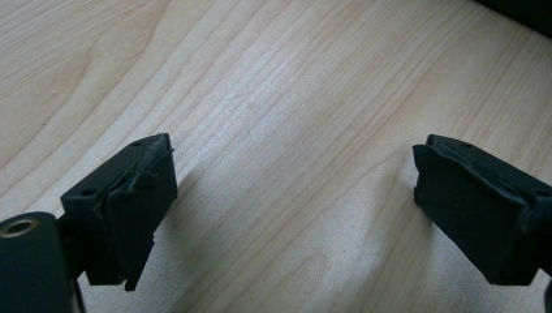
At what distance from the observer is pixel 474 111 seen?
0.11 metres

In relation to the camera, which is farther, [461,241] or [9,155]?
[9,155]

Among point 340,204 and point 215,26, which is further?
point 215,26

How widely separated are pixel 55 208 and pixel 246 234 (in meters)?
0.07

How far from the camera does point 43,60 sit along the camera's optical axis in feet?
0.40

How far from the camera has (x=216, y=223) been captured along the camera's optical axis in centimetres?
9.4

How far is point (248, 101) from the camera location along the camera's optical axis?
11.4cm

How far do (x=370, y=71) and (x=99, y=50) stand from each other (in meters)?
0.12

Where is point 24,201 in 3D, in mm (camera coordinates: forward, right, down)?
(96, -87, 15)

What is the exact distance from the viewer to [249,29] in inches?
5.12

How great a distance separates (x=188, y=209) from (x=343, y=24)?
0.11 m

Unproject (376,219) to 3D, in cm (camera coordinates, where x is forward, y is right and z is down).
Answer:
(9.5, 3.4, 2.1)

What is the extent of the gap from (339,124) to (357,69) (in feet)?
0.10

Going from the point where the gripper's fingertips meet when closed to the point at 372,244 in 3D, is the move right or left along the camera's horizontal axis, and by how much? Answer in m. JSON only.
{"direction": "right", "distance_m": 0.027}

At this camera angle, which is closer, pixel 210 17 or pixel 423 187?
pixel 423 187

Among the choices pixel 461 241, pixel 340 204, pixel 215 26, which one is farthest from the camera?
pixel 215 26

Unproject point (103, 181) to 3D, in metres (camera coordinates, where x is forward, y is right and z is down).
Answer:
(0.063, -0.039, 0.006)

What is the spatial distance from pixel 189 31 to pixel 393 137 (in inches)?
3.96

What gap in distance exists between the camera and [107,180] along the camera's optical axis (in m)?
0.06

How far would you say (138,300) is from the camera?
0.08 metres

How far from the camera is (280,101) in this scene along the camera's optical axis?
114 mm

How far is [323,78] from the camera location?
119 millimetres

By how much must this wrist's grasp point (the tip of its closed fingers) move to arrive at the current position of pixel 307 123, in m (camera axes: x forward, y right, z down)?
(0.002, 0.008, -0.008)

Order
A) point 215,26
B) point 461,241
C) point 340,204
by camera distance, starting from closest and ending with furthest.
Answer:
1. point 461,241
2. point 340,204
3. point 215,26

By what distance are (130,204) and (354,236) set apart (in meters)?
0.07

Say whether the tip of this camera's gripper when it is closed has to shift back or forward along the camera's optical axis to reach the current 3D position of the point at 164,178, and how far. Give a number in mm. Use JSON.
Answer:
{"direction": "back", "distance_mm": 26}

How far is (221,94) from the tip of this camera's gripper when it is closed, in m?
0.04
